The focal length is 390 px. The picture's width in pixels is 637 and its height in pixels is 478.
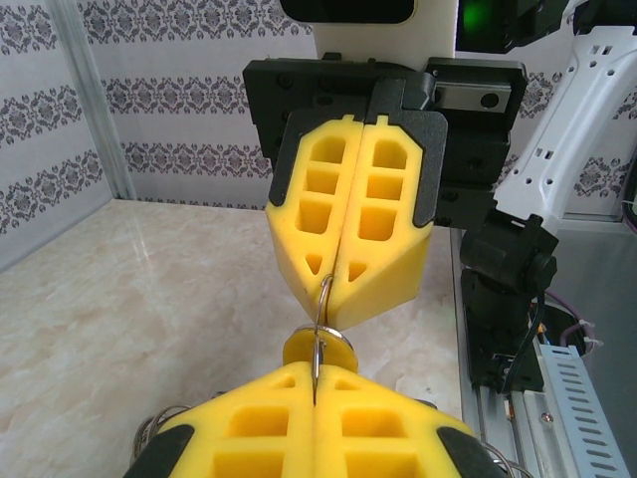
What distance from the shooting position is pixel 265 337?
482 millimetres

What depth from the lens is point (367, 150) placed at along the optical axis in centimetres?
12.3

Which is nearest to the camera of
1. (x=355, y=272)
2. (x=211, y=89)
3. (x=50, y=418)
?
(x=355, y=272)

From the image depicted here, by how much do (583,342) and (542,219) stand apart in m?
0.179

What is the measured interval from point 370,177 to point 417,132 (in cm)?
2.2

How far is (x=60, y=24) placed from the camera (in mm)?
729

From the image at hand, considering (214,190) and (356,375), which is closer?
(356,375)

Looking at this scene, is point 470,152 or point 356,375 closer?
point 356,375

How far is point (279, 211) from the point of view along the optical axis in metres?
0.121

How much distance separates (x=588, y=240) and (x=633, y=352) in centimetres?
24.4

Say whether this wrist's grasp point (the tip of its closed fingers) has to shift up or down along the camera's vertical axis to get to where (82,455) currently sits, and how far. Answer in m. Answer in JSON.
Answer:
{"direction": "down", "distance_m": 0.166}

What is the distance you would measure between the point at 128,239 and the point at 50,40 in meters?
0.403

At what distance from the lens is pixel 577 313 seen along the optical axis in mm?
472

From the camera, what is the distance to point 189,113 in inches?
30.99

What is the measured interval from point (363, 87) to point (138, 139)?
2.738 feet

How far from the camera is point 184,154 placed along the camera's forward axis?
0.842m

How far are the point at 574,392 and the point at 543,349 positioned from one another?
2.33 inches

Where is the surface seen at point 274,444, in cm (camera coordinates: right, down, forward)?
(-0.6, 3.1, 6.0)

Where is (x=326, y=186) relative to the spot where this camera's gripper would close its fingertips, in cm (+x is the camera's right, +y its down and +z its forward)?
(0.4, -5.2, 3.2)

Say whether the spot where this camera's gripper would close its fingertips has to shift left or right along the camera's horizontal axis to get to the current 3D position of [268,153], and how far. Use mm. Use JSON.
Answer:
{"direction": "left", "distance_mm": 20}

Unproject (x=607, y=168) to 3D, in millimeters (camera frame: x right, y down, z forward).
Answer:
(484, -120, 634)

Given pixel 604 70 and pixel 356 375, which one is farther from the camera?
pixel 604 70

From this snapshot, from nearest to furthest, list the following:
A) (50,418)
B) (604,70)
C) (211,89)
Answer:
(604,70)
(50,418)
(211,89)

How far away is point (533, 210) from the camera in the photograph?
37.7 cm

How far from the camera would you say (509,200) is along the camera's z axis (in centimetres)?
39.2

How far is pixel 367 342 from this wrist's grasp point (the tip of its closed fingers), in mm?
386

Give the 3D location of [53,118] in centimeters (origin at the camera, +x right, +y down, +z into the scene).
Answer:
(-49.7, -23.9, 74.4)
